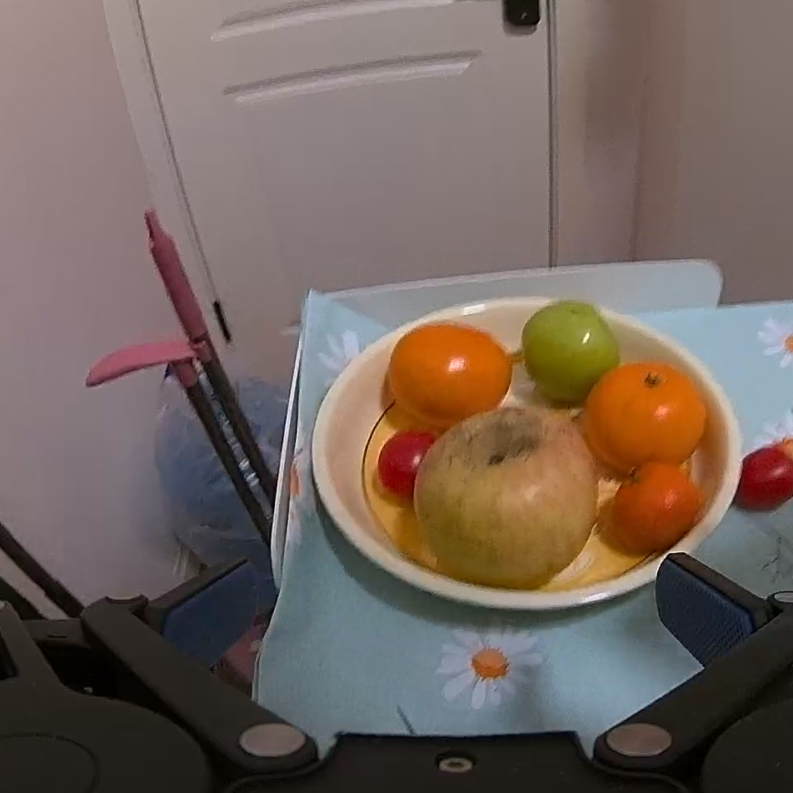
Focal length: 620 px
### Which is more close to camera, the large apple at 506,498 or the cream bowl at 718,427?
The large apple

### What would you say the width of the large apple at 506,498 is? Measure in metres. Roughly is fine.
0.07 metres

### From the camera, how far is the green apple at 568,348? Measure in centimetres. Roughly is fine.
30 centimetres

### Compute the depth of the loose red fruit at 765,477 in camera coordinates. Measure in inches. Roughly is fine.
11 inches

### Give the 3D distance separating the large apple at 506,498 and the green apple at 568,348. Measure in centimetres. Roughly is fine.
12 centimetres

